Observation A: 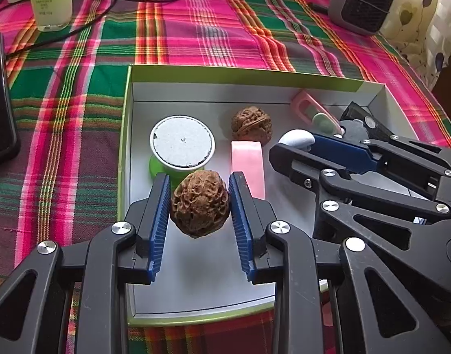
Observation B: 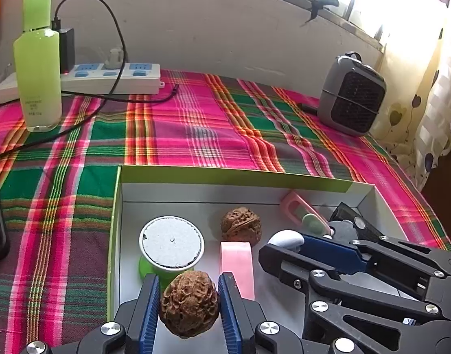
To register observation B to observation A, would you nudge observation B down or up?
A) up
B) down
A

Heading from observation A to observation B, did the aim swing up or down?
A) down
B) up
B

